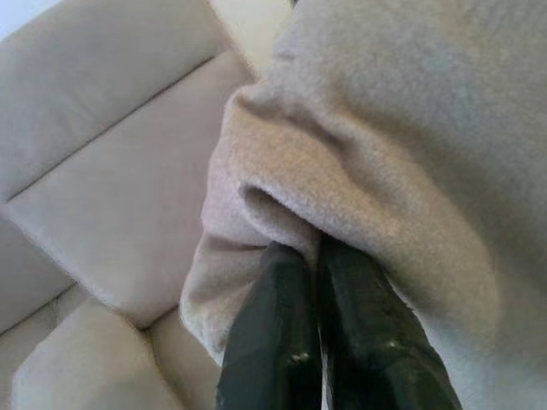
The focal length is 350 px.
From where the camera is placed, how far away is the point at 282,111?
0.09 meters

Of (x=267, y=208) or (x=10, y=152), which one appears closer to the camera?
(x=267, y=208)

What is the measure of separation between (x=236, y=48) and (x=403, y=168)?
80.0 centimetres

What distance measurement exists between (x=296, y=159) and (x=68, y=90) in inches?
28.92

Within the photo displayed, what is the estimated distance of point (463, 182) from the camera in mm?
83

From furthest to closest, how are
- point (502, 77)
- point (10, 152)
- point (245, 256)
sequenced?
1. point (10, 152)
2. point (245, 256)
3. point (502, 77)

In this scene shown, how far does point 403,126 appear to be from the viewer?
0.264ft

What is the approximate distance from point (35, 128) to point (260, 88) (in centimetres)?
74.0

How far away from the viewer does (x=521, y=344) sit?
0.304 ft

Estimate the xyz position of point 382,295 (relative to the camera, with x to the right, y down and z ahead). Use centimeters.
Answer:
(1.9, 1.6, 6.2)

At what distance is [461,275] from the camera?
0.260 feet

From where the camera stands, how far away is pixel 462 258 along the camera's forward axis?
0.263ft

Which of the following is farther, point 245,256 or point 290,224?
point 245,256

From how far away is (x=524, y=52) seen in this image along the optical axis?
6.8 centimetres

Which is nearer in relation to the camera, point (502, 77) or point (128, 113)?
point (502, 77)

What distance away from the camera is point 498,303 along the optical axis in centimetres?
8.8

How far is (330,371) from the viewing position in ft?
0.22

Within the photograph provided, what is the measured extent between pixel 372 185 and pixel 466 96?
0.087 feet

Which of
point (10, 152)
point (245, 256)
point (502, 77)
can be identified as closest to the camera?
point (502, 77)

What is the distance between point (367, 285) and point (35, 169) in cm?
80.5

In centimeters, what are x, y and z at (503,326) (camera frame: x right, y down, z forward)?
(5.9, 3.1, 8.9)

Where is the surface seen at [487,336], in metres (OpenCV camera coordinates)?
(0.054, 0.033, 0.088)

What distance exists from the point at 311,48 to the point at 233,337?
6.5cm
